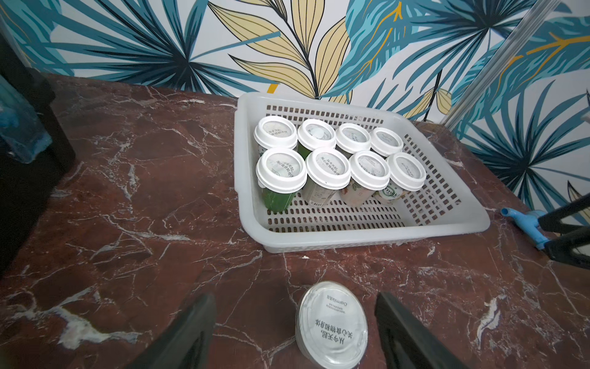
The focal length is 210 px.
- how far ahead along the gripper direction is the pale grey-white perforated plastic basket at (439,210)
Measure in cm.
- The pale grey-white perforated plastic basket at (439,210) is 22.6 cm ahead.
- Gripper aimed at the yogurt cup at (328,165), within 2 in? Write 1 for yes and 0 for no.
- 0
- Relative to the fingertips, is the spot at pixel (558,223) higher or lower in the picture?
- The spot at pixel (558,223) is higher in the picture.
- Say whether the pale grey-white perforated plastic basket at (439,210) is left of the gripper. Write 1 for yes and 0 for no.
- 0
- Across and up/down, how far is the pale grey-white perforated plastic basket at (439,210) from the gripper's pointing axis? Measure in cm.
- The sideways and vertical offset from the gripper's axis to the pale grey-white perforated plastic basket at (439,210) is 24.2 cm to the right and 10.6 cm down.
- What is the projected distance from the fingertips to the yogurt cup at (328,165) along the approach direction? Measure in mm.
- It's 238 mm.
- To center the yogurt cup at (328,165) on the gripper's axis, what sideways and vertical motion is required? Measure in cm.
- To line the gripper up with the yogurt cup at (328,165) in its own frame, it should move 5.4 cm to the right and 3.5 cm down.
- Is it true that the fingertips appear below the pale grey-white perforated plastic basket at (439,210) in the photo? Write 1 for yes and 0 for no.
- 1.
